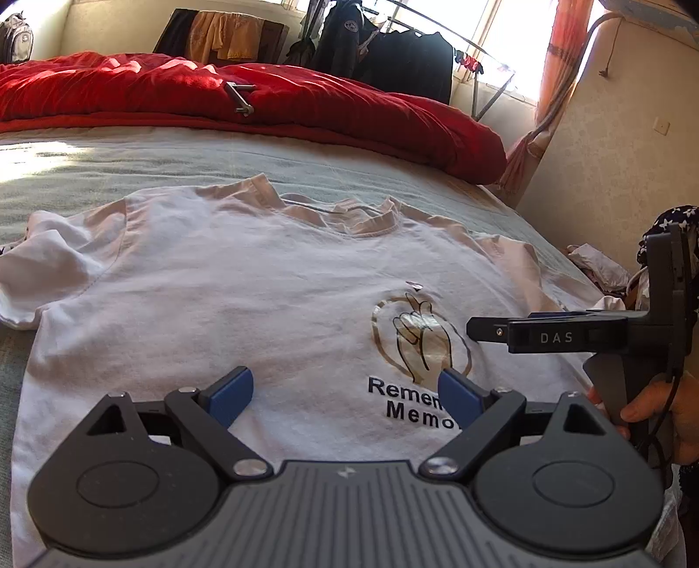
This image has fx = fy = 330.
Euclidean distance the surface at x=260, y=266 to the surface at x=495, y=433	19.2 cm.
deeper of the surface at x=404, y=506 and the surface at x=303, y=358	The surface at x=303, y=358.
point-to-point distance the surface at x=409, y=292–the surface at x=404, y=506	21.5 cm.
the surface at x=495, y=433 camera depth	7.0 cm.
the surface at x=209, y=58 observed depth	117.0 cm.
